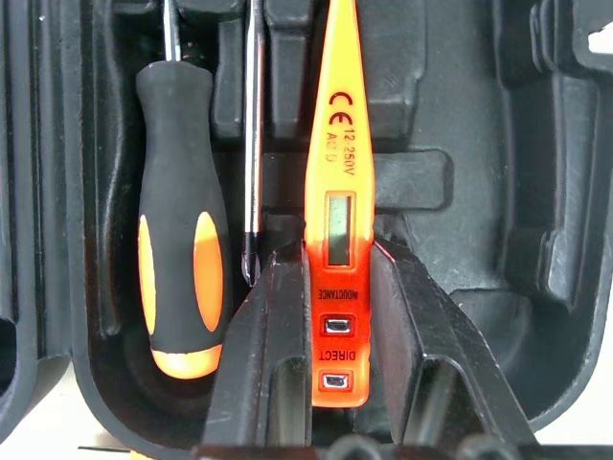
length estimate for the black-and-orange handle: 3.2 inches
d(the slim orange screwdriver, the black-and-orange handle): 1.8 inches
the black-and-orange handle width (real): 0.9 inches
